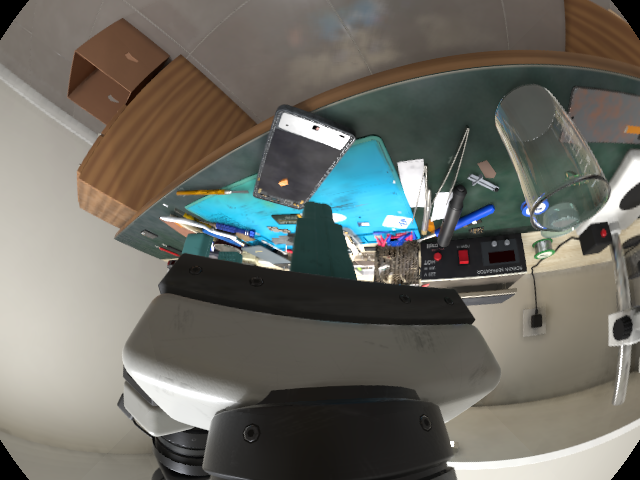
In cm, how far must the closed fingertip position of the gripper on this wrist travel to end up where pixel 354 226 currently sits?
19.3

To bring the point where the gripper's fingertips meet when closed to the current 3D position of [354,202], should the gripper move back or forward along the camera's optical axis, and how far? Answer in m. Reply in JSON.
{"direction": "forward", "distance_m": 0.116}

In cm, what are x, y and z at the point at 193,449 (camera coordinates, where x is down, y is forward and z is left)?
(15.8, 9.9, 9.5)

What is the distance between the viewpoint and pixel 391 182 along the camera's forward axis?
0.248 meters

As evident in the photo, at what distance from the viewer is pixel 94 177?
0.422 metres

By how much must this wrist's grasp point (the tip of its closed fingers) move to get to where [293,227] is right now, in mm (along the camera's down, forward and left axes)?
(-3, 218, 44)

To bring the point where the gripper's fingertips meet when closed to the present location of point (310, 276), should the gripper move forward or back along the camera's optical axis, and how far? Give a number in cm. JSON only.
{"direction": "back", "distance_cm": 10.9}

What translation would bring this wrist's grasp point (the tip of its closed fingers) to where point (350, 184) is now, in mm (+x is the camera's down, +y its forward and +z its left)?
(-47, 80, -40)

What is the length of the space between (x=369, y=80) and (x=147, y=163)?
2.529ft

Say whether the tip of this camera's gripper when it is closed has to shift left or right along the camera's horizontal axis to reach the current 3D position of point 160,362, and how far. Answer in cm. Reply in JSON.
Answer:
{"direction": "left", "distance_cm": 3.1}

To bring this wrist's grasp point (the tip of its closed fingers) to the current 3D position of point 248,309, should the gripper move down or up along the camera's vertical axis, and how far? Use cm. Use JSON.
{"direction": "down", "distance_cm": 3.9}

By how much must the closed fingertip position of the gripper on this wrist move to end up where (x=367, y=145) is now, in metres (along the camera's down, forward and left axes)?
(-0.071, 0.017, -0.049)

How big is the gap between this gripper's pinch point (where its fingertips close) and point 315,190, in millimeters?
98

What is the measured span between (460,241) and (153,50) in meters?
1.292

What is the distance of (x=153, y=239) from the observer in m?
0.641

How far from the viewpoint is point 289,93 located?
2.873 ft

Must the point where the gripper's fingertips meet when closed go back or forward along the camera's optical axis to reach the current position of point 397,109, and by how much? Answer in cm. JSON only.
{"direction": "back", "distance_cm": 2.7}

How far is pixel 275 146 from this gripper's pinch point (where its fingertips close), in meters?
0.085

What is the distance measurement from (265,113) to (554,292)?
1399mm

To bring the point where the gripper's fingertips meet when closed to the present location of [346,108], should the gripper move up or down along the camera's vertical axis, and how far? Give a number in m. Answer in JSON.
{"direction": "up", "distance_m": 0.090}
